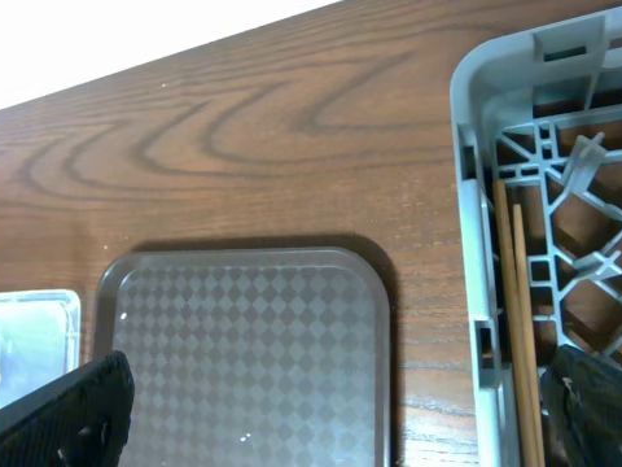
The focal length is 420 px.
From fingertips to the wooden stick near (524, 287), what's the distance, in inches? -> 7.9 inches
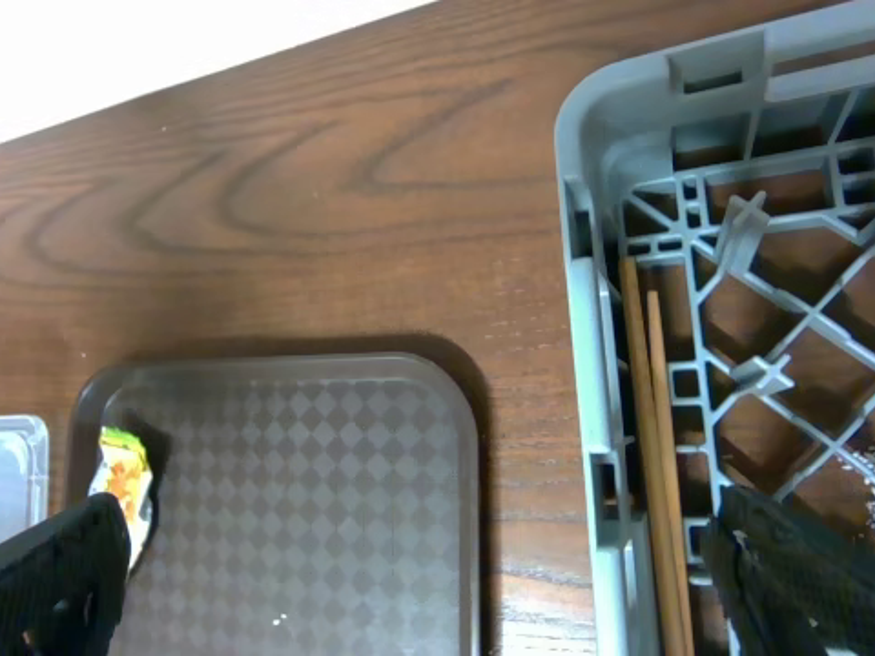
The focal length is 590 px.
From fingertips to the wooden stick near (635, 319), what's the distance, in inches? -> 8.1 inches
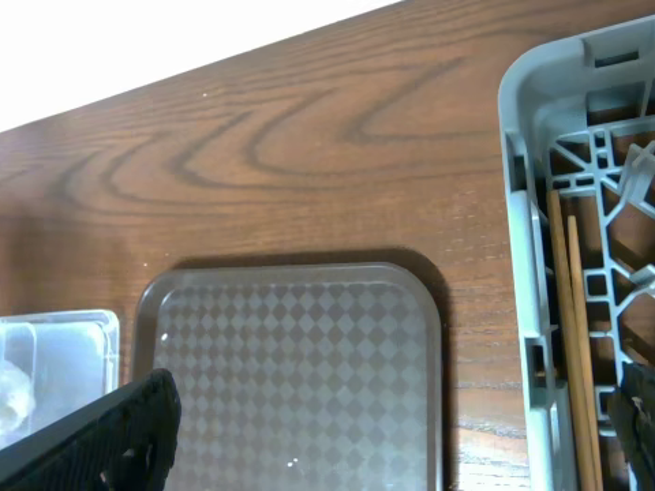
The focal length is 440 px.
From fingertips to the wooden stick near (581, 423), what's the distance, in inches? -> 7.9 inches
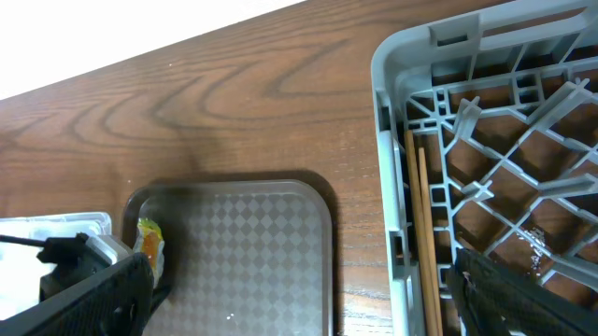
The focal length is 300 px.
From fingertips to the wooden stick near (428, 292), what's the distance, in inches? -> 7.9 inches
